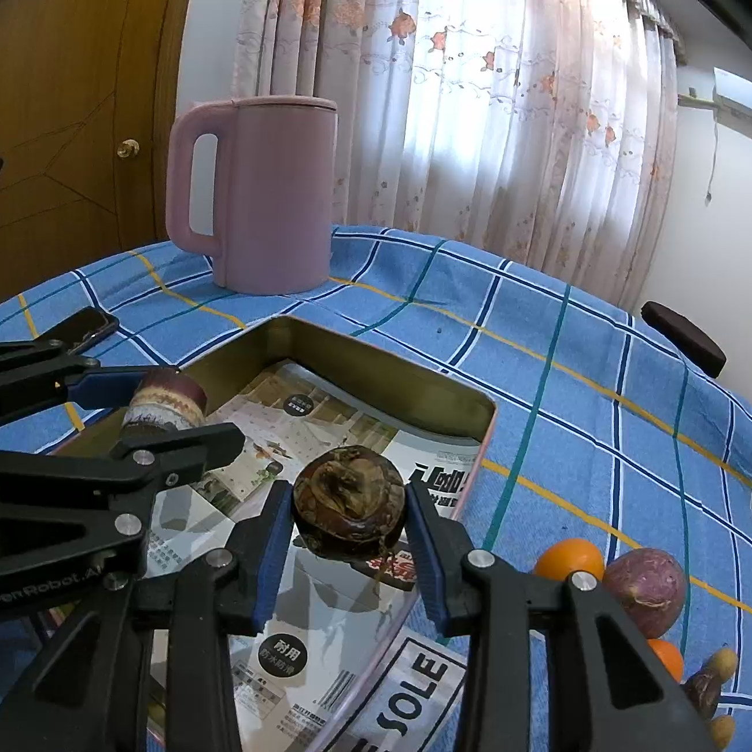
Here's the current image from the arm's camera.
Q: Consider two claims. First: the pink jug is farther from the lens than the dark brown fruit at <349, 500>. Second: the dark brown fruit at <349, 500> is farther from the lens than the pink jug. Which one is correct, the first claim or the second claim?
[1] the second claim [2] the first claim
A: 2
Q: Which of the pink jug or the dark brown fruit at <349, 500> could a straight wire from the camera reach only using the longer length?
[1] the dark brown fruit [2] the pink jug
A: 2
